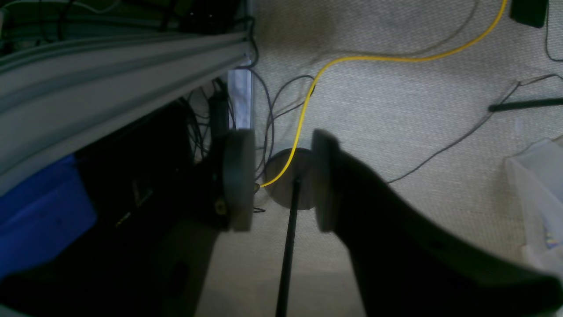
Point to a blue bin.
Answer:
[39,211]

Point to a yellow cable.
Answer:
[396, 59]

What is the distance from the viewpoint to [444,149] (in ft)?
1.82

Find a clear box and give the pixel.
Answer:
(536, 189)
